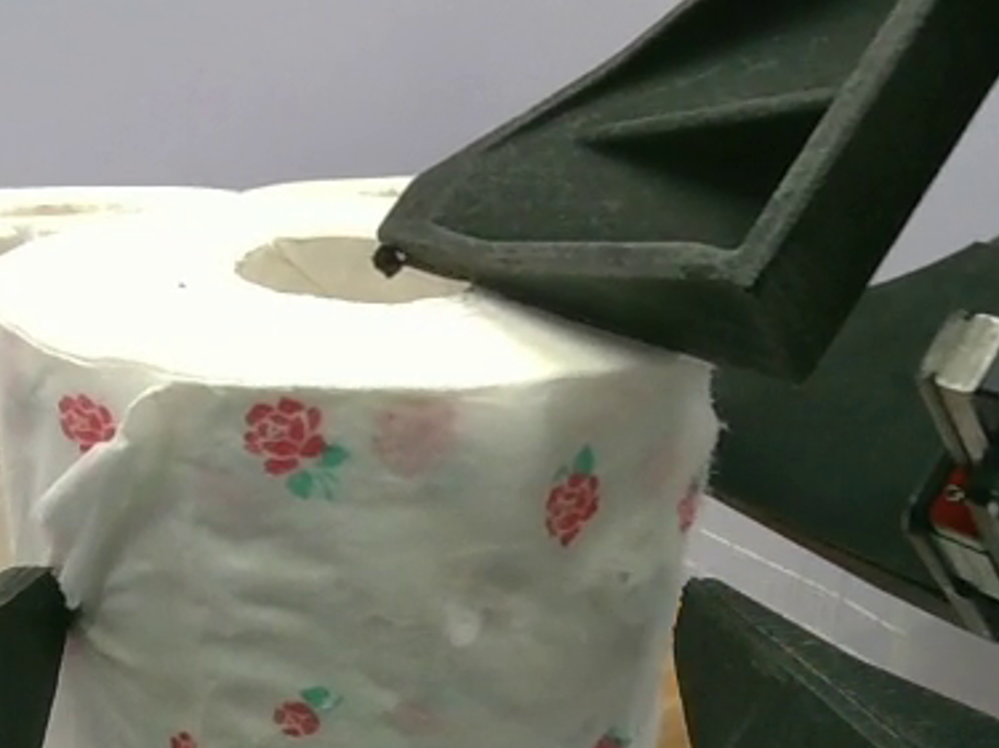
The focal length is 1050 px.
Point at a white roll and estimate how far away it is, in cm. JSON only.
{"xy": [355, 523], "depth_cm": 12.1}
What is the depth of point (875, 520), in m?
0.17
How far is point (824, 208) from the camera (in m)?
0.10
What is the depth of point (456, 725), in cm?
13.4
